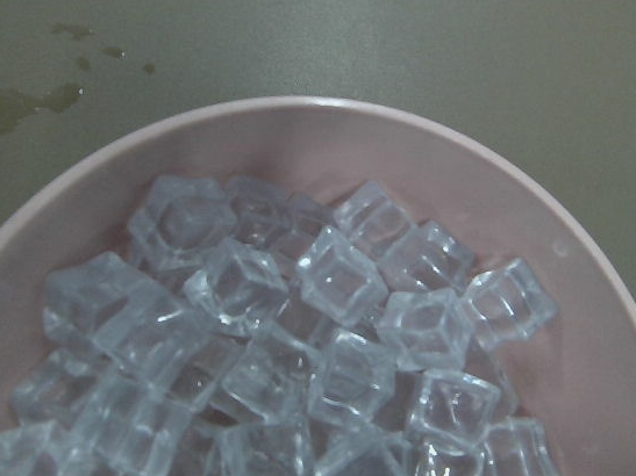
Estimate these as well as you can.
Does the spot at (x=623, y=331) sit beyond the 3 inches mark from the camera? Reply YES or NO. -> YES
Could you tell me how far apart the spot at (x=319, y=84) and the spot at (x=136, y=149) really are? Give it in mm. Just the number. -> 144
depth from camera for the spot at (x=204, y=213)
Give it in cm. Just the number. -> 17
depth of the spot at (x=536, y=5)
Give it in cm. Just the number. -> 30
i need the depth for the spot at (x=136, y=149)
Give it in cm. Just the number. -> 14
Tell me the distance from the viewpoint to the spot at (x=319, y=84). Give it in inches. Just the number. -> 10
